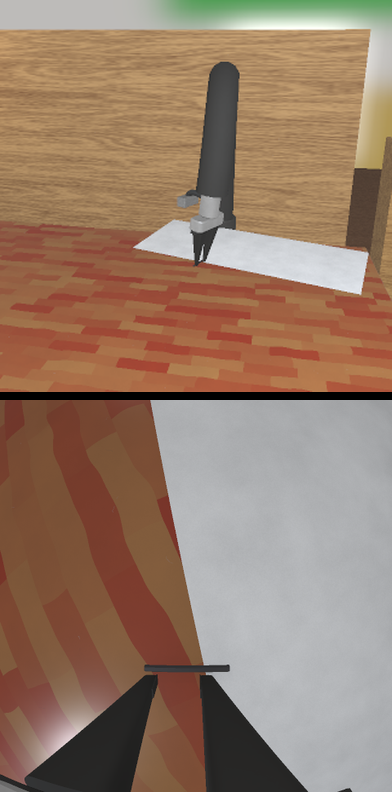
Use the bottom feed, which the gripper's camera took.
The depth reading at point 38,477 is 14 cm.
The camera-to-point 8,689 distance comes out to 14 cm.
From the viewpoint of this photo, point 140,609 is 13 cm away.
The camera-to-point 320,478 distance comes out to 13 cm.
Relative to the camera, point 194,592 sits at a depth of 13 cm.
